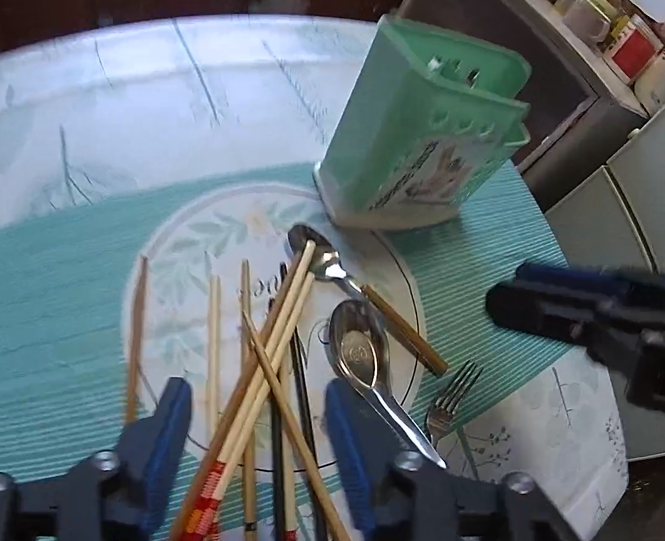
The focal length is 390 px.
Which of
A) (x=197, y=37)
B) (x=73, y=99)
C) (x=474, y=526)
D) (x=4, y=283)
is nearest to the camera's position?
(x=474, y=526)

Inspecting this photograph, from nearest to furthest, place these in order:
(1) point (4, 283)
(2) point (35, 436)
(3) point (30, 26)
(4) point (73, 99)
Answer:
(2) point (35, 436)
(1) point (4, 283)
(4) point (73, 99)
(3) point (30, 26)

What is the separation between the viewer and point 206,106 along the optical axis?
343mm

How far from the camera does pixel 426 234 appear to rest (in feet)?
1.177

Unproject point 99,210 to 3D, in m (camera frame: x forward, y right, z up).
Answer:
(0.264, -0.182, 0.050)

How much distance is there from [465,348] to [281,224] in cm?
18.9

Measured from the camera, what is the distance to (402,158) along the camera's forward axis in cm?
24.5

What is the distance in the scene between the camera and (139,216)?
0.897 ft

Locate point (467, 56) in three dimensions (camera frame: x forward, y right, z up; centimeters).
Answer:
(24.9, 10.9, 16.0)

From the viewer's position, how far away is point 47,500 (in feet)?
0.185

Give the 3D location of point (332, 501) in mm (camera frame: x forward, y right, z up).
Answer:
(223, 6, -150)

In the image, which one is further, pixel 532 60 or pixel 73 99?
pixel 532 60

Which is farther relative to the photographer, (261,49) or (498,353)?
(261,49)

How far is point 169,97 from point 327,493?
0.373 m

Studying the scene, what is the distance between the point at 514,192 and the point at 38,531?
512mm

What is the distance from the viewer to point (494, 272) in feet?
1.210

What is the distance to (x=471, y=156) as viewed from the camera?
25.7 centimetres

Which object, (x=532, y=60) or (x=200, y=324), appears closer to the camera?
(x=200, y=324)

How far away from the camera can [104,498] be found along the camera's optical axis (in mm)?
62

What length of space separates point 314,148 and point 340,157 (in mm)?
77

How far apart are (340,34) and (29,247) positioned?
1.577ft

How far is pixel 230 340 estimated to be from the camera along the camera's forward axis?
0.258 meters

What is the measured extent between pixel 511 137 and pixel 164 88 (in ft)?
1.084
